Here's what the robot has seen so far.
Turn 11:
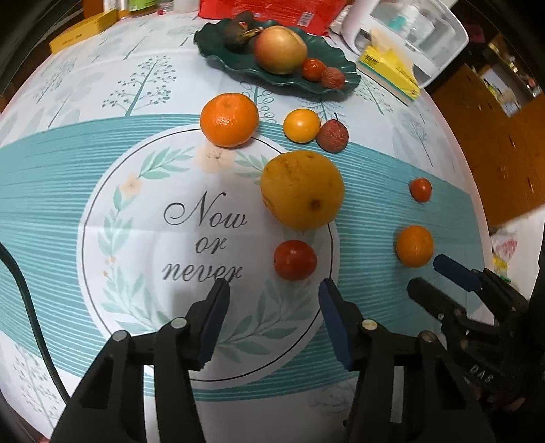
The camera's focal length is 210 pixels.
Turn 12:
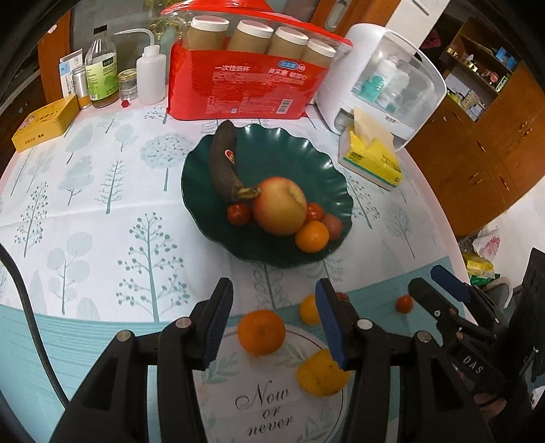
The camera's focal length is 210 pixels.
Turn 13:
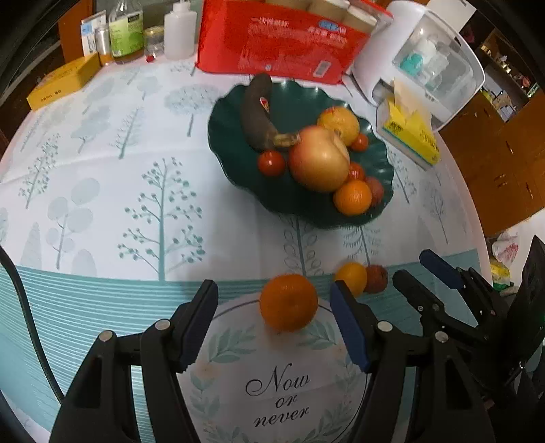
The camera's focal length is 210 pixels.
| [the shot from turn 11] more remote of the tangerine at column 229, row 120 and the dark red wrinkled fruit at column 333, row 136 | The dark red wrinkled fruit. |
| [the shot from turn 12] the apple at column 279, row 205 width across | 5.9cm. |
